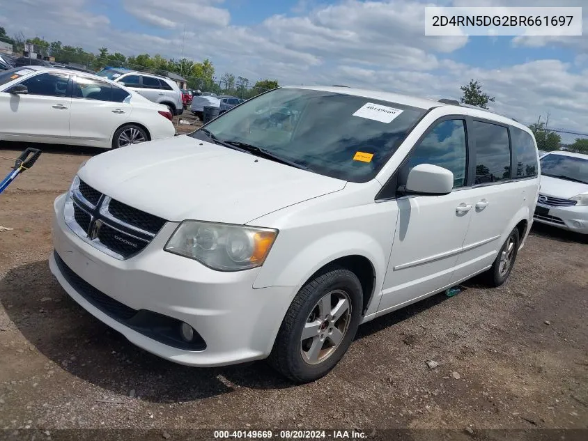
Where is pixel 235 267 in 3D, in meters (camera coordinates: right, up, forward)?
(-0.30, -0.24, 2.59)

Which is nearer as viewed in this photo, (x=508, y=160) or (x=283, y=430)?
(x=283, y=430)

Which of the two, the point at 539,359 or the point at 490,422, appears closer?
the point at 490,422

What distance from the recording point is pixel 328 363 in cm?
325

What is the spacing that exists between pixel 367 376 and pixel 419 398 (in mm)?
354

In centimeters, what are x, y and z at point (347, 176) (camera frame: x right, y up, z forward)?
(34, 28, 325)

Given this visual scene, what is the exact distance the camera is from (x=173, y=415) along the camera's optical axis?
2691 mm

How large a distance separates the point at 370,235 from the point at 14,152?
786cm

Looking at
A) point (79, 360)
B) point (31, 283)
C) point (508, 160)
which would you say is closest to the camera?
point (79, 360)

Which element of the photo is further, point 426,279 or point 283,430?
point 426,279

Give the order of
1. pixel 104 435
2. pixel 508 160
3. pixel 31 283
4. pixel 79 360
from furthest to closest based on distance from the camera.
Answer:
pixel 508 160
pixel 31 283
pixel 79 360
pixel 104 435

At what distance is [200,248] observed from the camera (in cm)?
261

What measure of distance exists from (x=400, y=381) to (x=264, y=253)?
4.97 ft

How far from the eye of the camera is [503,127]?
5.02 metres

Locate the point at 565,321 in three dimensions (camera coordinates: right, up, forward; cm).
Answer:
(279, -104, 524)

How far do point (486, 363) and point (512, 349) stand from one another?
498 mm

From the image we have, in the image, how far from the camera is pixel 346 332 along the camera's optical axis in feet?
10.9

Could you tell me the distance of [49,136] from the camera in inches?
360

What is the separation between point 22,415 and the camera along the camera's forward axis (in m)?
2.49

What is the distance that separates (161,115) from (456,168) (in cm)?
745

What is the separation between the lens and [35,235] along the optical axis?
4.86 meters

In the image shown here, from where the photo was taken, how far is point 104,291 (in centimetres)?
279

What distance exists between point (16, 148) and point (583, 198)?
1041 cm
